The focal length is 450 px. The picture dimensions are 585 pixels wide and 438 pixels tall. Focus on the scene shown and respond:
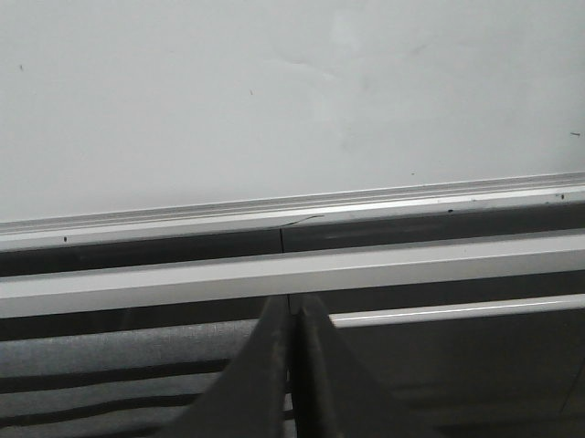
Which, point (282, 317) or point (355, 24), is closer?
point (282, 317)

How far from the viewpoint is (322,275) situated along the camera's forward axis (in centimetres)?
28.4

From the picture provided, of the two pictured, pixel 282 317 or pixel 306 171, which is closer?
pixel 282 317

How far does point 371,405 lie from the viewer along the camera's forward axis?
69 millimetres

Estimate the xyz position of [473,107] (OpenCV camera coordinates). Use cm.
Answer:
(9.1, -4.7, 22.8)

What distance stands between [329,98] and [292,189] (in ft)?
0.187

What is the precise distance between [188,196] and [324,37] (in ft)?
0.372

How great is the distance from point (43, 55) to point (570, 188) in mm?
281

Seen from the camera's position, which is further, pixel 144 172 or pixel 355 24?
pixel 144 172

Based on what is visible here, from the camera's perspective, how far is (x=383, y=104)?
8.87 inches

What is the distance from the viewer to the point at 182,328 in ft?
1.017

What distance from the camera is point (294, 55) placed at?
209 mm

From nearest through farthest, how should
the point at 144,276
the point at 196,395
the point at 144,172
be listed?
the point at 144,172, the point at 144,276, the point at 196,395

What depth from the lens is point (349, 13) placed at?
200 mm

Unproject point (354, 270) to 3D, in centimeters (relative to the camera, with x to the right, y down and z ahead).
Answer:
(3.9, 4.4, 28.5)

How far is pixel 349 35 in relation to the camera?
0.673 ft

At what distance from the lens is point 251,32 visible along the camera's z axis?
7.99 inches

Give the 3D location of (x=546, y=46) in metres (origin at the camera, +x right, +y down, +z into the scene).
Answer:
(0.118, -0.072, 0.211)

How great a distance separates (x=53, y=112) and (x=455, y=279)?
9.97 inches

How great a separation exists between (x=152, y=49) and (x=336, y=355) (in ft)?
0.567

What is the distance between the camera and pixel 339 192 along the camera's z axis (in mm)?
256

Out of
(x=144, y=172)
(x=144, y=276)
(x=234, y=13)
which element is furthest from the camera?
(x=144, y=276)

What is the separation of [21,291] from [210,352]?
12.8cm
